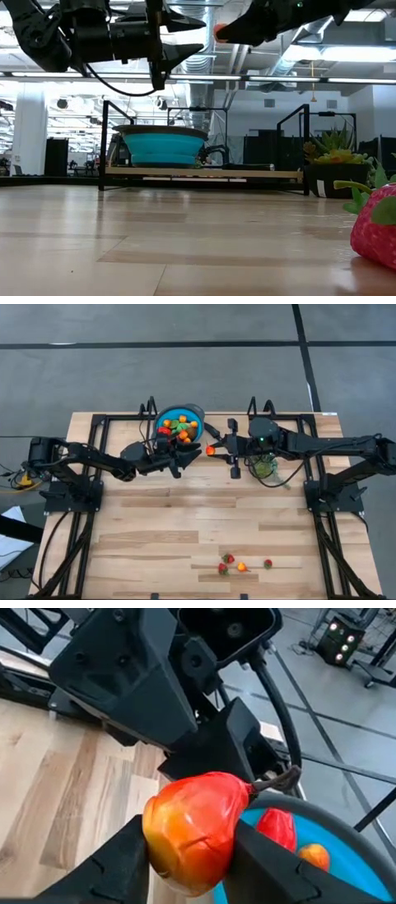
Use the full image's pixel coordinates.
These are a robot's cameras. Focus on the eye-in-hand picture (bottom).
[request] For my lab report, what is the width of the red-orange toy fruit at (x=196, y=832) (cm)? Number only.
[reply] 2.4
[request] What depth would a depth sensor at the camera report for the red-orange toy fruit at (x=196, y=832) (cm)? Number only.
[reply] 8.4
